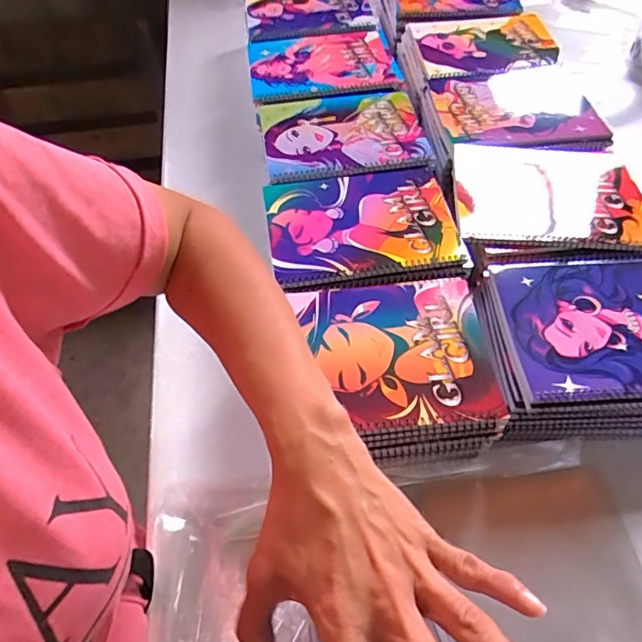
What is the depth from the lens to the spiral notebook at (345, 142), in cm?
64.0
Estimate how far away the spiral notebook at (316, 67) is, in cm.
73.2
